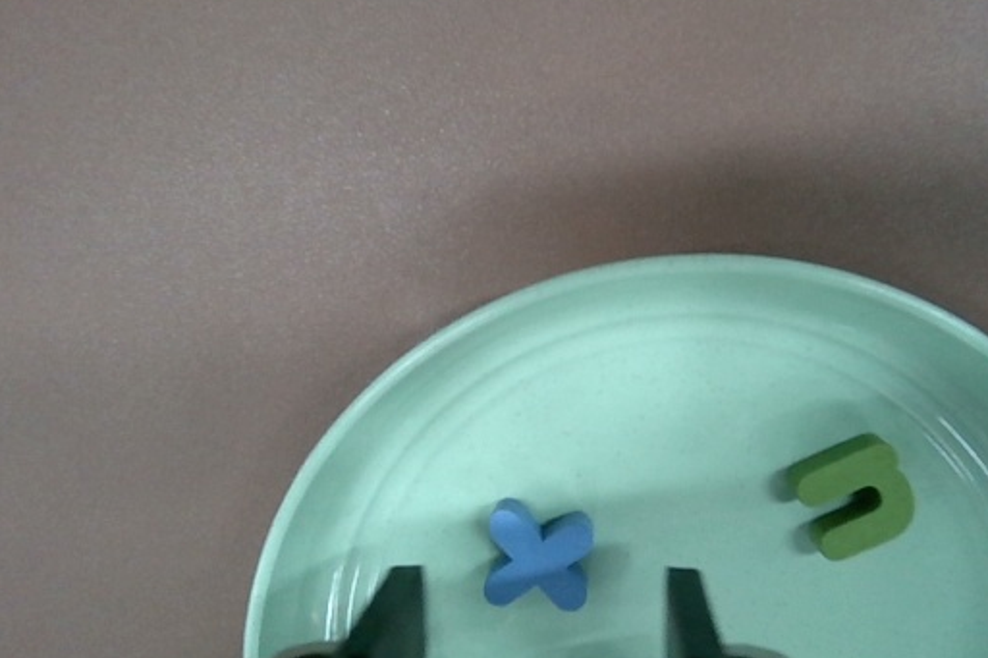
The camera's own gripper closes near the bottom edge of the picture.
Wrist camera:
Q1. What's the end-effector-frame vertical offset between the gripper's line and the green plate located at (641, 394)? Reply in plain English.
A1. In the wrist camera image, the vertical offset of the green plate located at (641, 394) from the gripper's pointing line is 5.1 cm up.

Q2. L/R offset to the green plate located at (641, 394) from the tips? Reply in plain English.
A2. The TCP must translate sideways to align with the green plate located at (641, 394), by 2.2 cm to the right.

